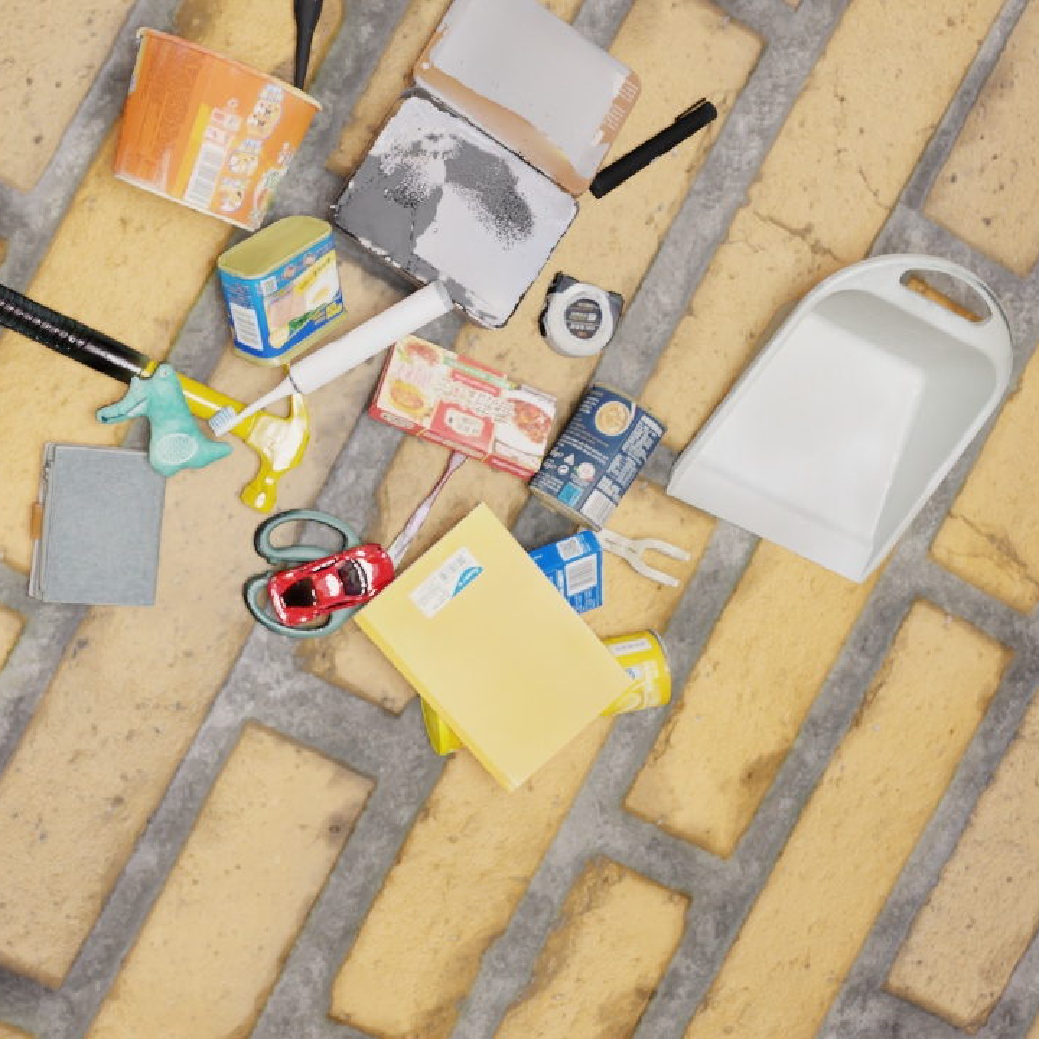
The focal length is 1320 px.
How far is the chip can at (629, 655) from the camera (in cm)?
115.6
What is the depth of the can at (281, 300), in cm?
105.8
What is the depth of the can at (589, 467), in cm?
114.2
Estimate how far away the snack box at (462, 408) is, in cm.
113.0
